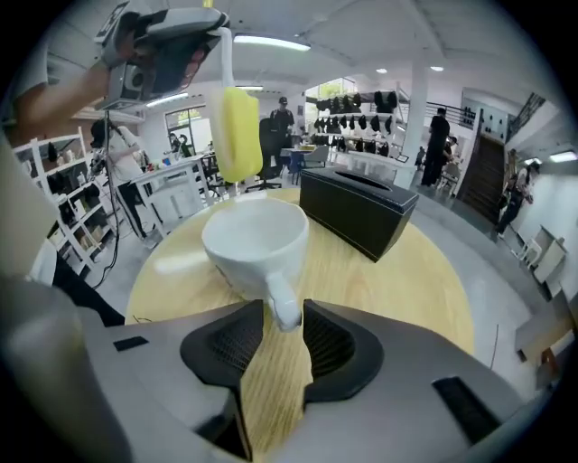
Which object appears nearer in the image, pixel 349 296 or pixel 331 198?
pixel 349 296

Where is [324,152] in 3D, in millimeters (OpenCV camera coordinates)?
(648, -1366, 2098)

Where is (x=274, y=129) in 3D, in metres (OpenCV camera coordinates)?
(-0.169, -1.376, 1.580)

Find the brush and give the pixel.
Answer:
(237, 131)

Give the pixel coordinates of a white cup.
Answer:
(256, 241)

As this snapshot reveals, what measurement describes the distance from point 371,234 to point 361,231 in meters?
0.017

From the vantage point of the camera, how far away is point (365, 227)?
7.66 inches

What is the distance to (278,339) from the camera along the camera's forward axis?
125mm

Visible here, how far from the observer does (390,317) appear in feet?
0.421

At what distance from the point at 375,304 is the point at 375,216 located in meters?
0.119

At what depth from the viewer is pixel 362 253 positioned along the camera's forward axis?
0.218m

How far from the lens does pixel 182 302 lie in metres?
0.149

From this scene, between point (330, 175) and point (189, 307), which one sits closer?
point (189, 307)

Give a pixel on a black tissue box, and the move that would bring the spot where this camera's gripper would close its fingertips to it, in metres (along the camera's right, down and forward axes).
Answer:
[358,211], offset (0.117, -0.086, 0.089)

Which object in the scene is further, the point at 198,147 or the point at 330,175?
the point at 198,147

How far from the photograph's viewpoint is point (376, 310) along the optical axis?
140 mm

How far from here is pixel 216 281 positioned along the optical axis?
0.588 feet

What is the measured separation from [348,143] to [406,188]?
148.7 cm

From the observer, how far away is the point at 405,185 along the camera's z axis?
60.76 inches

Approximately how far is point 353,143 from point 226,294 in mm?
3102
